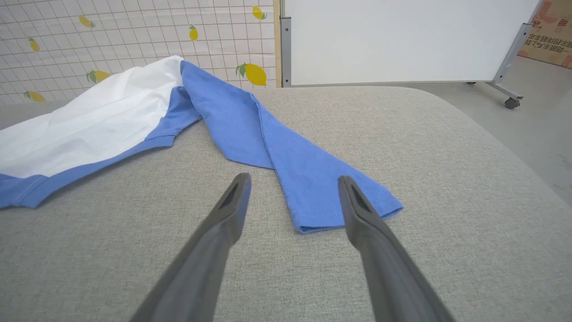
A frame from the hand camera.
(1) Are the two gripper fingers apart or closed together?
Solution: The two gripper fingers are apart, with an open gap between them.
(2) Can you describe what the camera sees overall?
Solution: A white and blue piece of clothing or cloth lies spread on a grey, fabric-like surface, with two dark gripper fingers in the foreground. Behind it are a pale grid backdrop decorated with lemons and a plain white panel on a wheeled stand.
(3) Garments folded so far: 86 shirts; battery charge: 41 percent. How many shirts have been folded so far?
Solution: 86 shirts have been folded so far.
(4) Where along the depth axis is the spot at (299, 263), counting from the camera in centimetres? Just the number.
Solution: 16.7
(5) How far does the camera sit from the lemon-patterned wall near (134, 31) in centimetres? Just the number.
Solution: 75.0
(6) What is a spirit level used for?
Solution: A spirit level is used to check whether a surface is perfectly horizontal or vertical.
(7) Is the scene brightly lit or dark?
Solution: The scene is brightly and fairly evenly lit.
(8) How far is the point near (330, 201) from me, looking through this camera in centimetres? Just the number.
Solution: 20.1
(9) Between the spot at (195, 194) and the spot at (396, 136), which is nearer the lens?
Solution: spot at (195, 194)
